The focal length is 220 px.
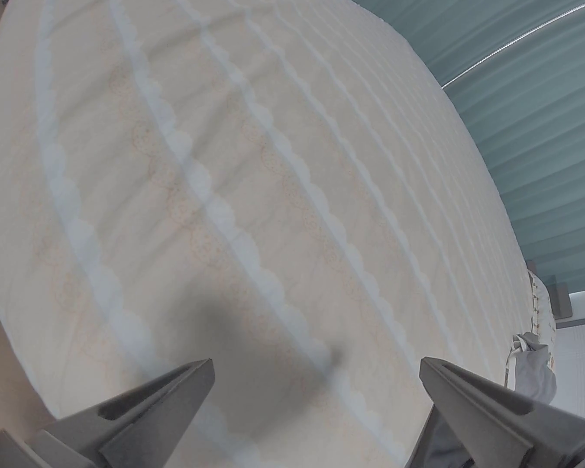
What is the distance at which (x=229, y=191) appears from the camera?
14.5 centimetres

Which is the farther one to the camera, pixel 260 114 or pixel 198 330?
pixel 260 114

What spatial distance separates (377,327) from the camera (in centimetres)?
17.1

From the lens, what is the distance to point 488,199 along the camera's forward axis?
59.8cm

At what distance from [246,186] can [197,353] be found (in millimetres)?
108

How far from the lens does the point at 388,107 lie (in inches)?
12.73

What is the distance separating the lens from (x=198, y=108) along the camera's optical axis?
6.01 inches

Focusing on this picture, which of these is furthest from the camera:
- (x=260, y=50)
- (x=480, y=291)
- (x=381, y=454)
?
(x=480, y=291)

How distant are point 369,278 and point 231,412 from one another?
0.144 metres

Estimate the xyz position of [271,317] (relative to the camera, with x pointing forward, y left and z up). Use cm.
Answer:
(13.2, 1.3, -5.1)

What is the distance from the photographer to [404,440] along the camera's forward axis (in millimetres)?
145

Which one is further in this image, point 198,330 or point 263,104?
point 263,104

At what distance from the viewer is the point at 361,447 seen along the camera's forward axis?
0.126m

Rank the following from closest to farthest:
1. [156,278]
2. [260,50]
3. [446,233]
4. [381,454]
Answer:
1. [156,278]
2. [381,454]
3. [260,50]
4. [446,233]

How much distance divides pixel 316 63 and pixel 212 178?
23.0 centimetres

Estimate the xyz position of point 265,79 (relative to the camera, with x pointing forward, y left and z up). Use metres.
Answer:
(0.196, 0.029, 0.150)

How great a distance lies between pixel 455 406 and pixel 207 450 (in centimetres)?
12.4

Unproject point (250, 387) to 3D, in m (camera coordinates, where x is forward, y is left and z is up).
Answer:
(0.111, 0.026, -0.087)

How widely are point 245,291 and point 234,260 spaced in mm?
19

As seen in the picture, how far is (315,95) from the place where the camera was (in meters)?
0.225

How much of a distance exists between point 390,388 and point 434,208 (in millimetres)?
257

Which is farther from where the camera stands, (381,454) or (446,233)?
(446,233)

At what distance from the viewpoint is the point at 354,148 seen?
22.9 cm
